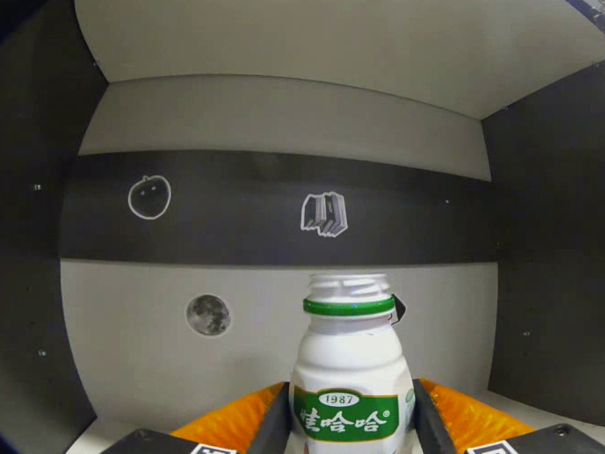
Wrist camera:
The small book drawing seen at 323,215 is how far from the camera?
0.265 meters
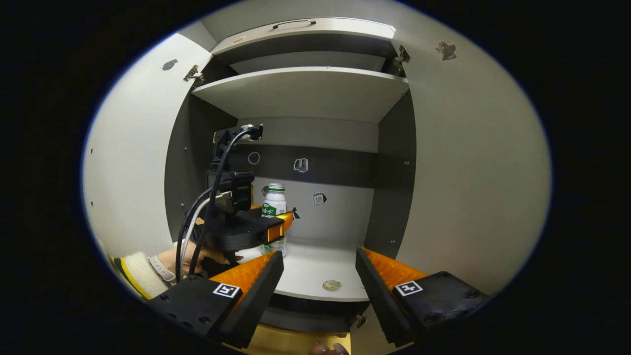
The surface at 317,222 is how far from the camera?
0.464 meters
